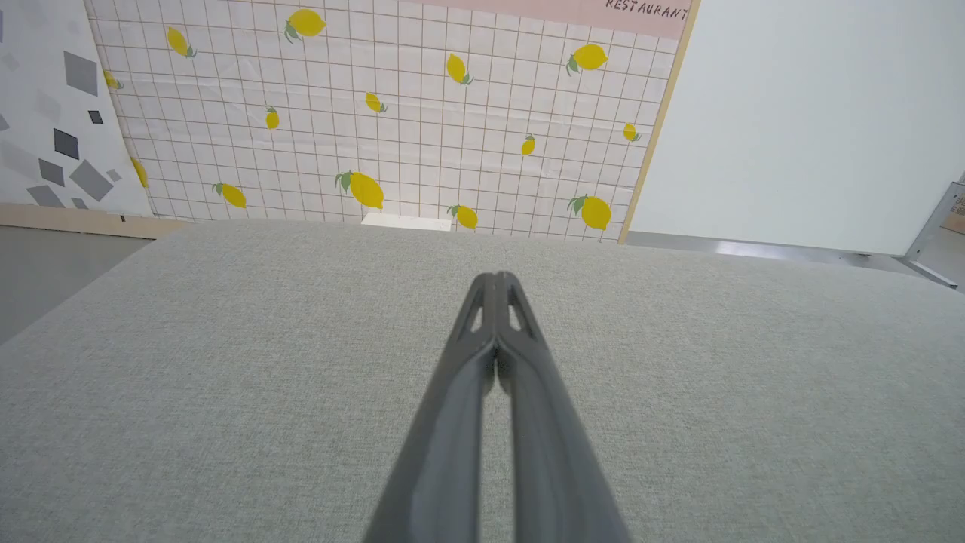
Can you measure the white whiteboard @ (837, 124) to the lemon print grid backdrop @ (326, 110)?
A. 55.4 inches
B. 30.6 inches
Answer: A
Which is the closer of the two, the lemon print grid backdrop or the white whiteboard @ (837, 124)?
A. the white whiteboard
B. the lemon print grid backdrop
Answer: B
